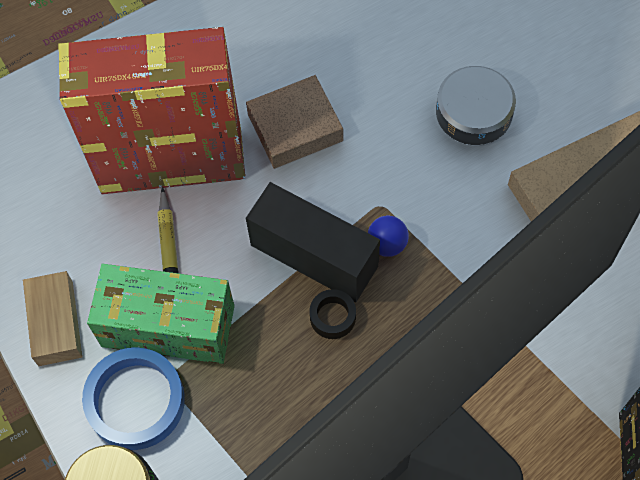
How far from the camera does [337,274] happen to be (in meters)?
1.171

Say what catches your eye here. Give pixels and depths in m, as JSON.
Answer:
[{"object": "box", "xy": [153, 109], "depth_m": 1.120}]

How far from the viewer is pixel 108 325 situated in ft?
3.711

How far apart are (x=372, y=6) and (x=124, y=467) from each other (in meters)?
0.626

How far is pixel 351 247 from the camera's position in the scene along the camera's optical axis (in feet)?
3.812

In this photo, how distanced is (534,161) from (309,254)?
267mm

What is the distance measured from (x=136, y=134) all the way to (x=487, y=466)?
0.473 meters

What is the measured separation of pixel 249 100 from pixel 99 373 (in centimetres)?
33.9

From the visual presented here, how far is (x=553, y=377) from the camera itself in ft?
3.860

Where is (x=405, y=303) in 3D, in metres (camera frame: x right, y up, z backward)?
(0.089, -0.066, -1.212)

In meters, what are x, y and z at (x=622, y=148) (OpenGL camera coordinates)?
(0.193, 0.058, -0.746)

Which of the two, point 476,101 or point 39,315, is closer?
point 39,315

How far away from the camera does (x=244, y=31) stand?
135.2 centimetres

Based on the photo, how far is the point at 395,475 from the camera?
1.108 metres

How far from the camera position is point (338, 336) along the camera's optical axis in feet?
3.912

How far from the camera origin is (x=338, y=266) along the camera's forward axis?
3.786ft

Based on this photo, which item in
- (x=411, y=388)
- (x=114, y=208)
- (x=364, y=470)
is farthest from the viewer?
(x=114, y=208)

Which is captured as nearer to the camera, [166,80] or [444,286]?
[166,80]
